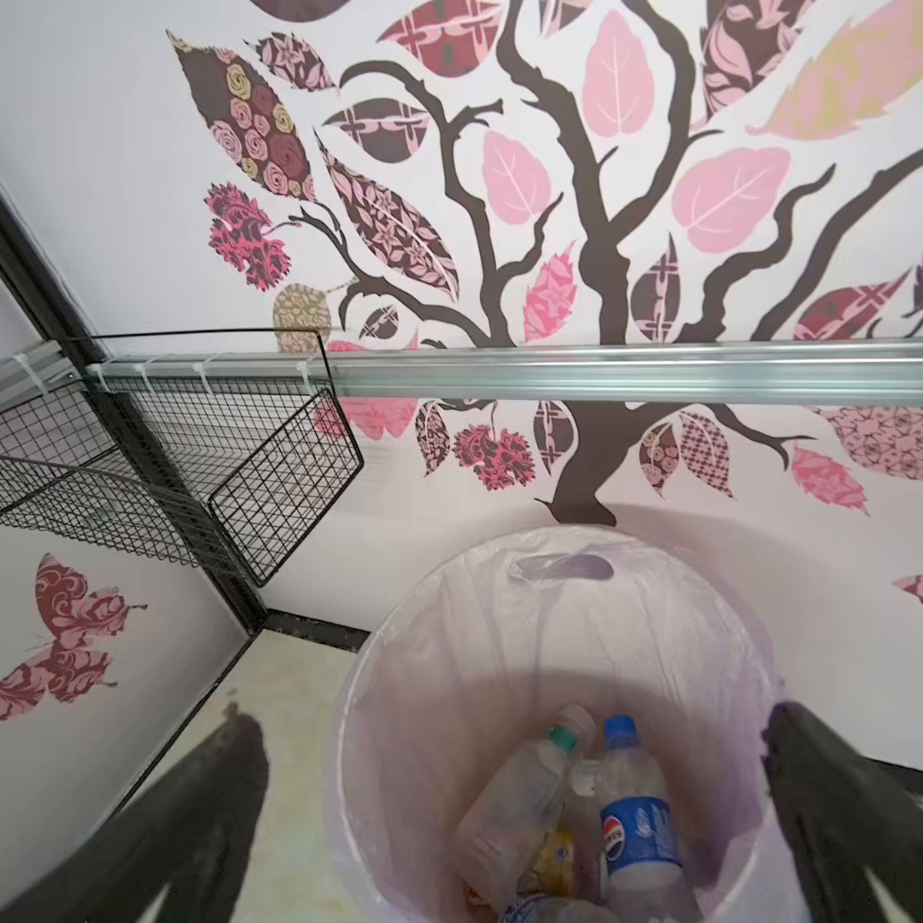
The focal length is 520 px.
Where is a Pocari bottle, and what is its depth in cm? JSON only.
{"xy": [512, 815], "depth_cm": 45.8}
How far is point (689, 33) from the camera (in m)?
0.28
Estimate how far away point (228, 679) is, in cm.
73.3
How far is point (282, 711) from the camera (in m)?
0.68
